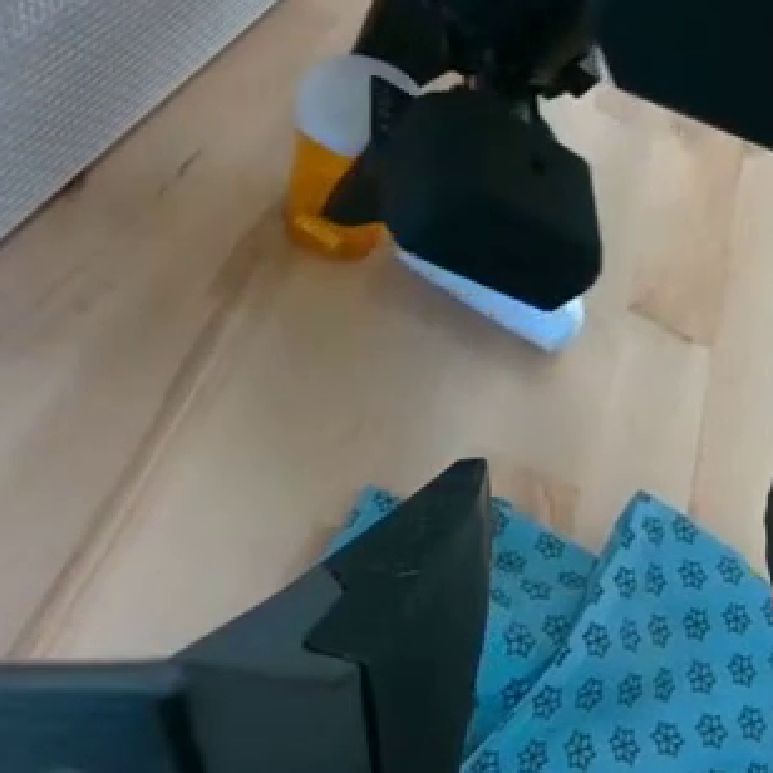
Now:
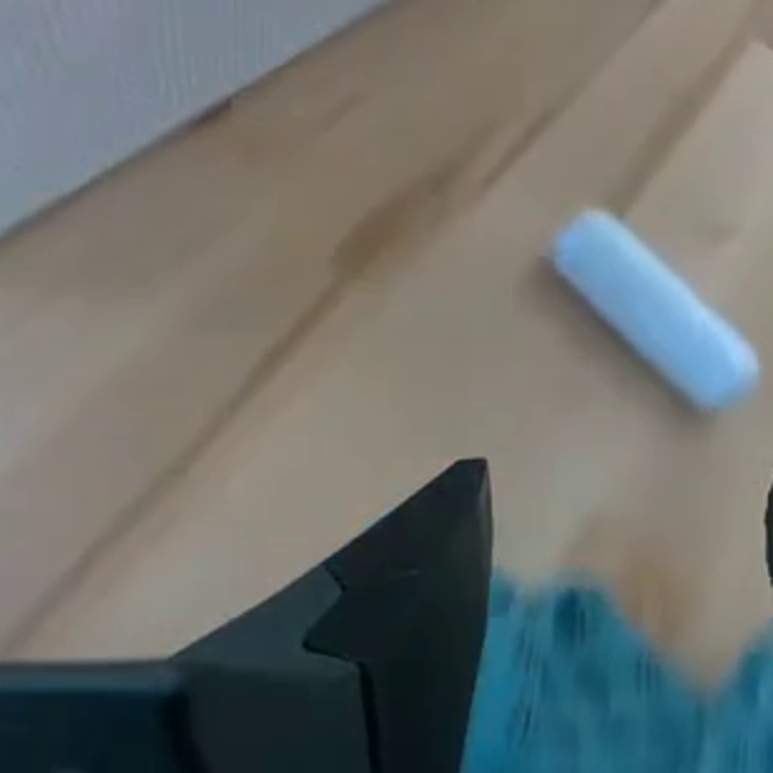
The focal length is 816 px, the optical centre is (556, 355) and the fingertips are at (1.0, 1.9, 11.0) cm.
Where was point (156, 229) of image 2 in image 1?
[46, 293]
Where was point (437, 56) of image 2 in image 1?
[258, 108]
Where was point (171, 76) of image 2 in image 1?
[37, 158]
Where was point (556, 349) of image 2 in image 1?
[410, 327]
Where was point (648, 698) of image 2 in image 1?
[554, 560]
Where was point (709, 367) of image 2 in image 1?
[551, 323]
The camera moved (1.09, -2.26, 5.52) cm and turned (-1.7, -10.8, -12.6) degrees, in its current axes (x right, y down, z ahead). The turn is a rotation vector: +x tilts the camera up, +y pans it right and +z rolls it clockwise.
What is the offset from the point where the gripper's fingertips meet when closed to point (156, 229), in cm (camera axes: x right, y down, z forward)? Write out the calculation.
Match in image 1: (46, 293)
Lens distortion: small
Corrected for the turn = (46, 293) rotated by (1.7, 10.8, 12.6) degrees = (262, 191)
Shift in x = 262 - 156 = 106 px
Pixels from centre = 262 - 556 = -294 px
Depth = (focal length * move right - pixels from centre * move ahead) / shift = (816 * 1.09 - (-294) * 5.52) / 106 = (889.44 - (-1622.88)) / 106 = 2512.32 / 106 = 23.7 cm
Right of the camera = (x - centre x) * depth / focal length = (156 - 556) * 23.7 / 816 = -11.6 cm
Down from the camera = (y - centre y) * depth / focal length = (229 - 355) * 23.7 / 816 = -3.7 cm
Offset = (right, down, depth) - fingertips = (-11.6, -3.7, 23.7) - (1.0, 1.9, 11.0) = (-12.6, -5.6, 12.7) cm
Between the fingers? no
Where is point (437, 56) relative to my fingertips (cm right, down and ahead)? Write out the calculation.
Match in image 1: (258, 108)
Lens distortion: small
Corrected for the turn = (258, 108) rotated by (1.7, 10.8, 12.6) degrees = (480, 52)
Shift in x = 480 - 437 = 43 px
Pixels from centre = 480 - 556 = -76 px
Depth = (focal length * move right - pixels from centre * move ahead) / shift = (816 * 1.09 - (-76) * 5.52) / 43 = (889.44 - (-419.52)) / 43 = 1308.96 / 43 = 30.4 cm
Right of the camera = (x - centre x) * depth / focal length = (437 - 556) * 30.4 / 816 = -4.4 cm
Down from the camera = (y - centre y) * depth / focal length = (56 - 355) * 30.4 / 816 = -11.1 cm
Offset = (right, down, depth) - fingertips = (-4.4, -11.1, 30.4) - (1.0, 1.9, 11.0) = (-5.4, -13.0, 19.4) cm
Between the fingers? no
